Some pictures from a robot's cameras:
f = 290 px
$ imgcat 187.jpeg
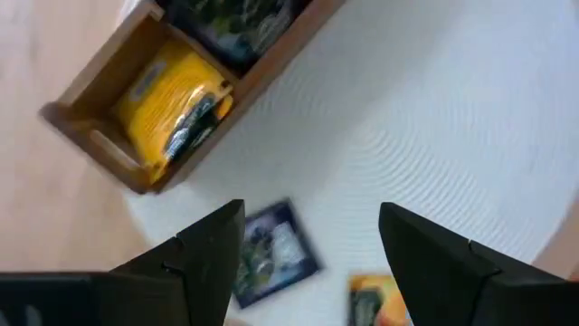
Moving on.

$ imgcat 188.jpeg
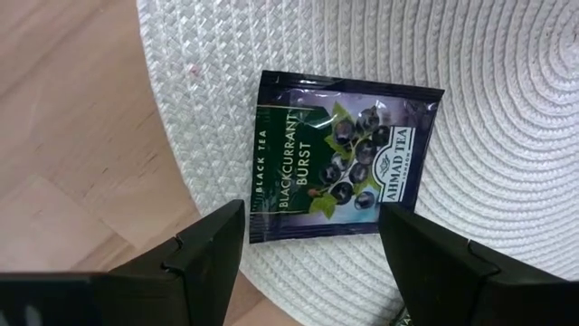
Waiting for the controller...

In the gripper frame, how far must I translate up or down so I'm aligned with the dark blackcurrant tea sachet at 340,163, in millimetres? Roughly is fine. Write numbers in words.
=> Up seventeen millimetres.
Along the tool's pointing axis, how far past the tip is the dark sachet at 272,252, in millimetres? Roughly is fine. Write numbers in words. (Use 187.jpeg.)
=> One hundred millimetres.
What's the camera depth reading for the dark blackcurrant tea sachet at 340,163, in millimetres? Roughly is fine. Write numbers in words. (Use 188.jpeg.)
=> One hundred fourteen millimetres.
